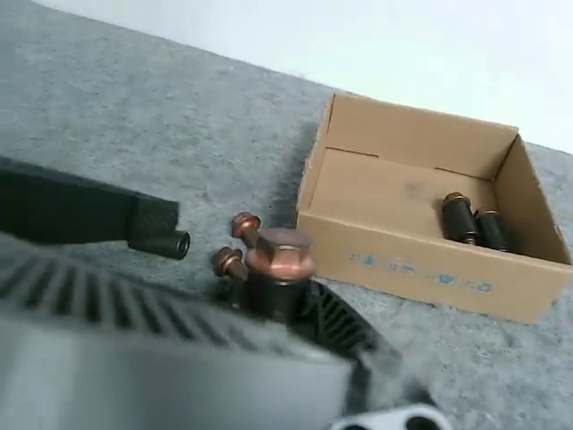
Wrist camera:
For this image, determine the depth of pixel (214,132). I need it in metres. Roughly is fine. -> 0.37
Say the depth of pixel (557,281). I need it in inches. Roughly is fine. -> 9
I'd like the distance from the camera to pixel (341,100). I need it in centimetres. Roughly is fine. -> 33
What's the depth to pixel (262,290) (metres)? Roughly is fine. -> 0.11
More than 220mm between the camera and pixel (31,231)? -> No.
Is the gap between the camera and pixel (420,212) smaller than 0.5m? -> Yes.
